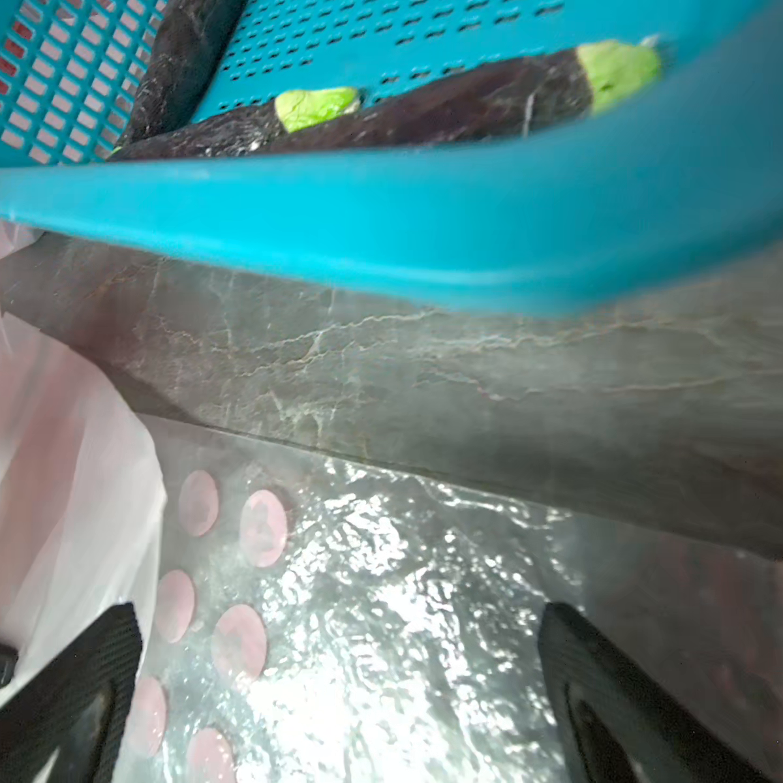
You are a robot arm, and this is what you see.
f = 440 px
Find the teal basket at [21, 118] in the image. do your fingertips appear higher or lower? Lower.
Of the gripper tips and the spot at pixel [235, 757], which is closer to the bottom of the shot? The spot at pixel [235, 757].
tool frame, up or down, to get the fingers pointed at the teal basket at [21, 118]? Up.
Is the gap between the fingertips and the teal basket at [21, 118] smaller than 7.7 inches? No.
